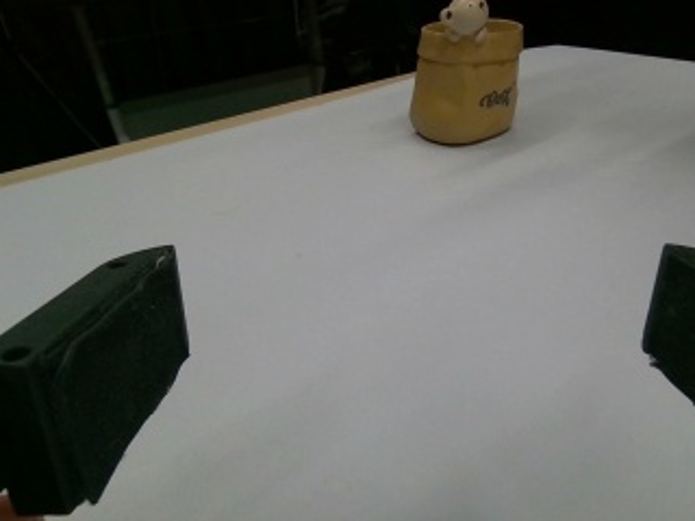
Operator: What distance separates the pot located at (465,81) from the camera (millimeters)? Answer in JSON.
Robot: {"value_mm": 331}
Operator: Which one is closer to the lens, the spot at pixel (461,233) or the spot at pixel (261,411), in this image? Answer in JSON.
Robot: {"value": "spot at pixel (261,411)"}
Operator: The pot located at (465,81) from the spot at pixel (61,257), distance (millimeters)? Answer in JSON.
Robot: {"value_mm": 279}
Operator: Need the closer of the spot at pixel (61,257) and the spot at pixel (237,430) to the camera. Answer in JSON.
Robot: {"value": "spot at pixel (237,430)"}
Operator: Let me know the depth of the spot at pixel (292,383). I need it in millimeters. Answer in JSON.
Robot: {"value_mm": 177}
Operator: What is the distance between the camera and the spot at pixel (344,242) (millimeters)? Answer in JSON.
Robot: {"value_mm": 257}
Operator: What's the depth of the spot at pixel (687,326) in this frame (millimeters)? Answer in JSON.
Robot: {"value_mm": 81}
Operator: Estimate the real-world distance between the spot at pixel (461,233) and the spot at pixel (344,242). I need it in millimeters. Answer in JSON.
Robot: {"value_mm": 64}
